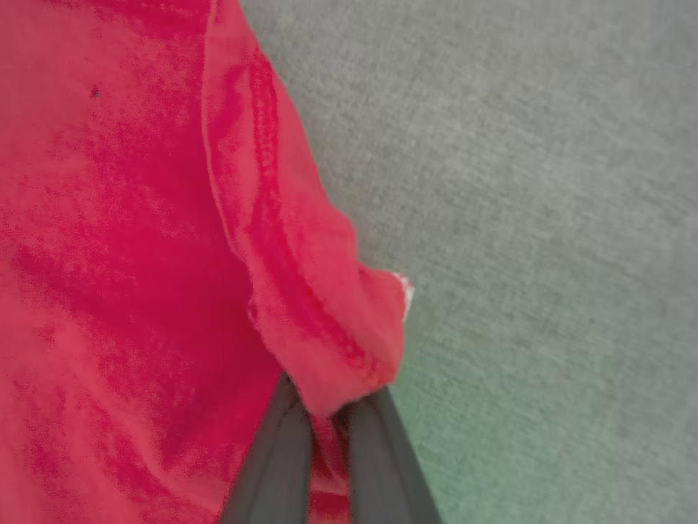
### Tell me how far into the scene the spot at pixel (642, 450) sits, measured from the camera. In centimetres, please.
12.5 centimetres

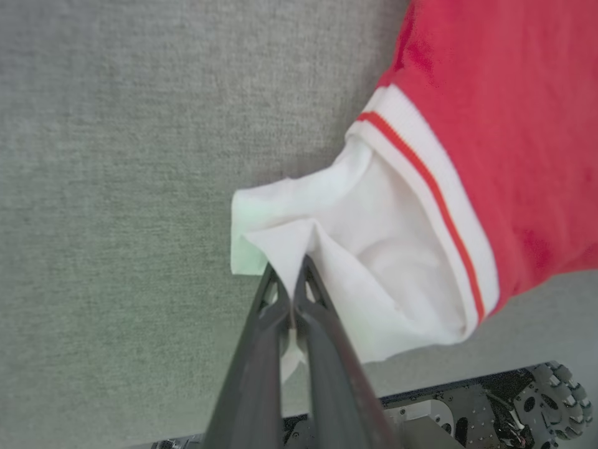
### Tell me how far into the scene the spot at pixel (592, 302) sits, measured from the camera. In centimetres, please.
18.4 centimetres

